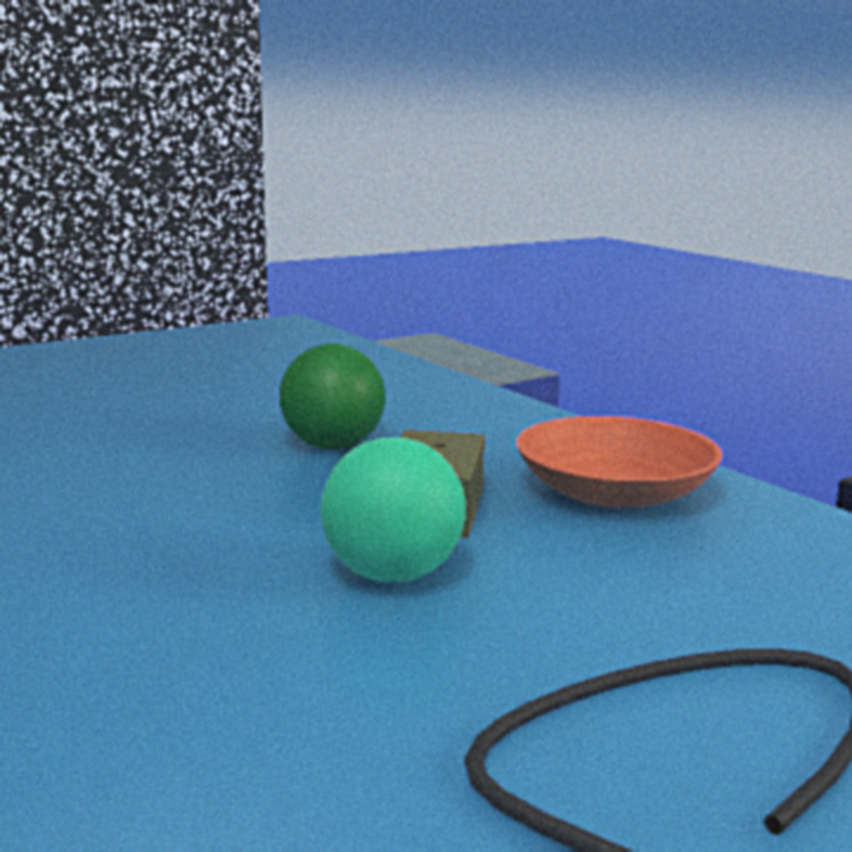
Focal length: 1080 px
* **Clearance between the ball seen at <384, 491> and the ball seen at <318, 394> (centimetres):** 11.0
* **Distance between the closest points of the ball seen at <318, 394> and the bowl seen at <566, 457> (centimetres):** 7.9
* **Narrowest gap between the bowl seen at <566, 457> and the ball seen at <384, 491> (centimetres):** 6.7
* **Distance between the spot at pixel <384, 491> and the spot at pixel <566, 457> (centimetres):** 17.6
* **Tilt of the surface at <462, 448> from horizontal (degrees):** 0
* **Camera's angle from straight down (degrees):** 73
